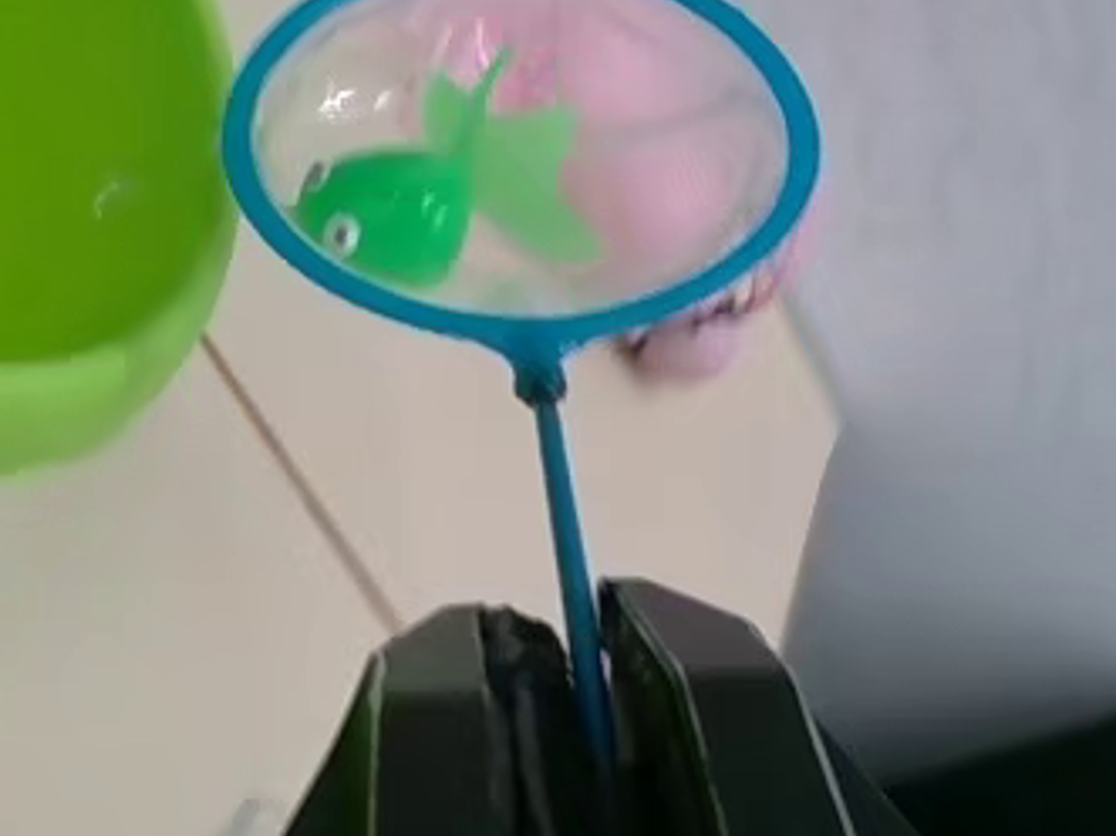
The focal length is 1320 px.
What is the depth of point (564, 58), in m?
0.183
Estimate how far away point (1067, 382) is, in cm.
73.5
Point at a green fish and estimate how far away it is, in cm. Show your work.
Pixel: (392, 210)
Endpoints: (293, 207), (568, 152)
Span in pixels = √((568 − 293)² + (207 − 152)²) = 280 px
Real span ≈ 3.8 cm
Depth = focal length × real span ÷ span in pixels = 1320 × 3.8 ÷ 280 = 17.9 cm
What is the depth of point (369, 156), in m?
0.174
